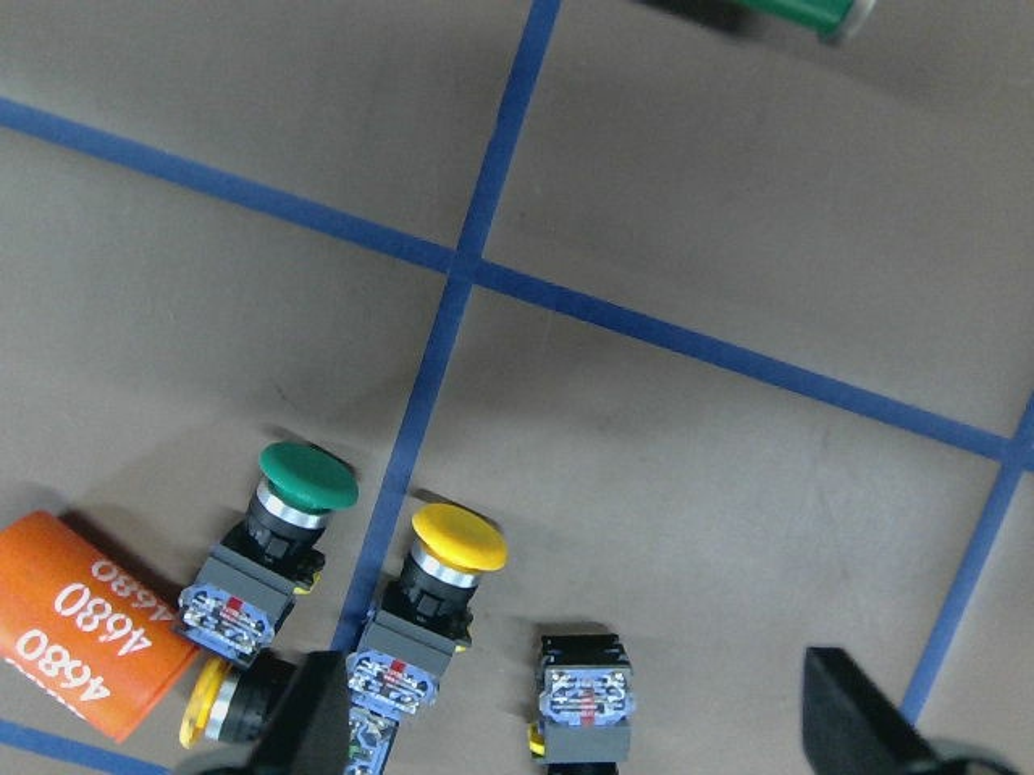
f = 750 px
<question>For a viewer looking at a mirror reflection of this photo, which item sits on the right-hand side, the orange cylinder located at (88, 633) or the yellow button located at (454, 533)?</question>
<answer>the orange cylinder</answer>
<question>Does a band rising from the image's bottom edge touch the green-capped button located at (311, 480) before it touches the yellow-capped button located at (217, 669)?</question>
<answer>no</answer>
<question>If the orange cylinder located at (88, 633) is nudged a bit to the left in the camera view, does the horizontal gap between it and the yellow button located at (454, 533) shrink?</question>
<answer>no</answer>
